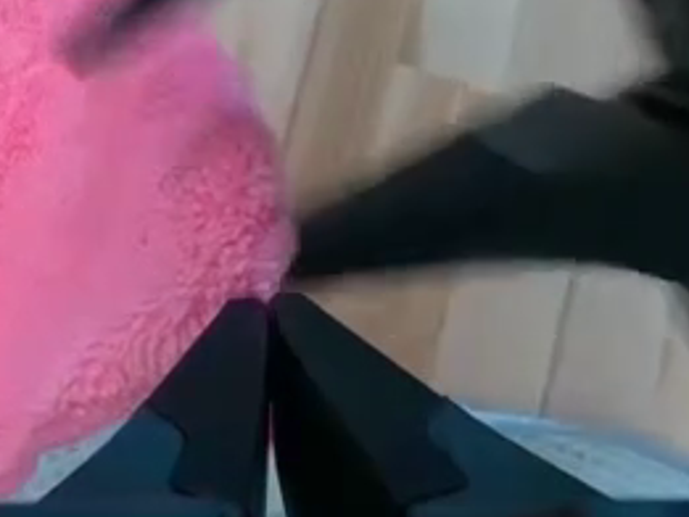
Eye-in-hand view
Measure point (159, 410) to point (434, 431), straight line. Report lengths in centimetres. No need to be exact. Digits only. 2
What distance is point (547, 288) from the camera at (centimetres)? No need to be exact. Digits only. 35
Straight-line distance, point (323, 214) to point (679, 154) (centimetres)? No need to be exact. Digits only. 5
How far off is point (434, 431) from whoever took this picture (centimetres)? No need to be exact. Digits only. 7
